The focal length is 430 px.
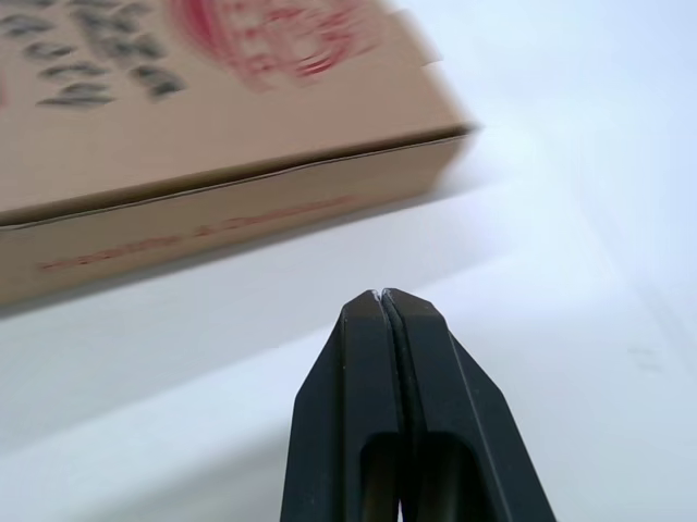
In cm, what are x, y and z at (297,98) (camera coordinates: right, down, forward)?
(-1.7, -5.4, 14.0)

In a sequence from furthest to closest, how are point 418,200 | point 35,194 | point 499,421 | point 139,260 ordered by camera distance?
point 418,200
point 139,260
point 35,194
point 499,421

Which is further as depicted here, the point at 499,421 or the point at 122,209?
the point at 122,209

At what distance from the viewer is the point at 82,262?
128 millimetres

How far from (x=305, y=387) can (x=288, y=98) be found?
0.338ft

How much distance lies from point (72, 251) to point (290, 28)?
0.344ft

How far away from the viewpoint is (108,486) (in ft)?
0.38

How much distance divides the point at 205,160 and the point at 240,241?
4.1 centimetres

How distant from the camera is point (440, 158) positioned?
0.16 metres

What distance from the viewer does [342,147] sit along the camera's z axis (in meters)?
0.14

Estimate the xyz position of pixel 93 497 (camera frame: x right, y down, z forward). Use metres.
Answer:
(-0.069, 0.063, 0.115)

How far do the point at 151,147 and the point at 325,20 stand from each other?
3.36 inches

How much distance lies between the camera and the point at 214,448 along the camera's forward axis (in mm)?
126

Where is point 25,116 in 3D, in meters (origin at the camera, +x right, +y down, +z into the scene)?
(-0.086, -0.039, 0.114)

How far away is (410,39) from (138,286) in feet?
0.45

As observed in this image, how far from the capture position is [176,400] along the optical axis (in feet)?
0.43

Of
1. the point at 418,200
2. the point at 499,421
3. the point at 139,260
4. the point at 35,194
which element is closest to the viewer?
the point at 499,421

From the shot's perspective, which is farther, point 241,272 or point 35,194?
point 241,272

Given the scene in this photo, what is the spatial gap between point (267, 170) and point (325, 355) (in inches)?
2.86

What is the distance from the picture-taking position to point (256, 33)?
14.9cm

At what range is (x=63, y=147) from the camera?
0.11 metres

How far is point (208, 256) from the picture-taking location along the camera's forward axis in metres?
0.15
